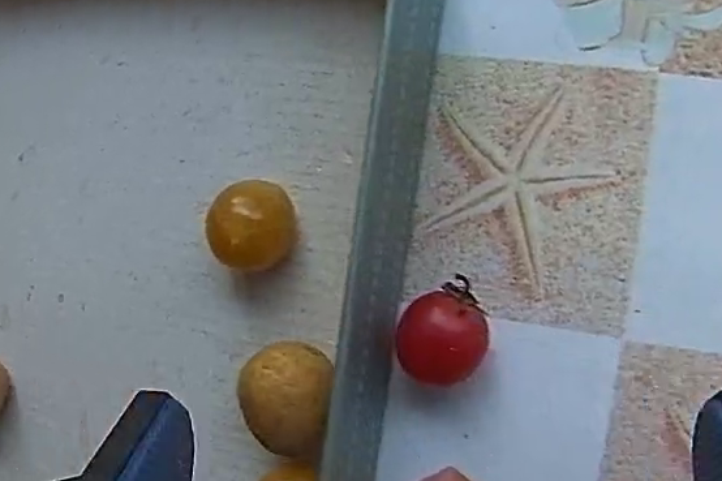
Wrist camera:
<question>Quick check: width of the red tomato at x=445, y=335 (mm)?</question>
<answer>~23 mm</answer>
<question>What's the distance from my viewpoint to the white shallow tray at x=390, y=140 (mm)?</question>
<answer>~178 mm</answer>
